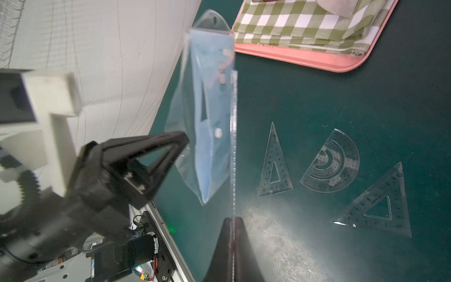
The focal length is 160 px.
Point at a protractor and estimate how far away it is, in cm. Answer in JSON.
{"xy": [332, 163], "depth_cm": 25.0}
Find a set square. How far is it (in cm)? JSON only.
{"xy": [274, 166], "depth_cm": 30.2}
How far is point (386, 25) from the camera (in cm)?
24.2
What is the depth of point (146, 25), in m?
0.479
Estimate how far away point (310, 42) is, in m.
0.295
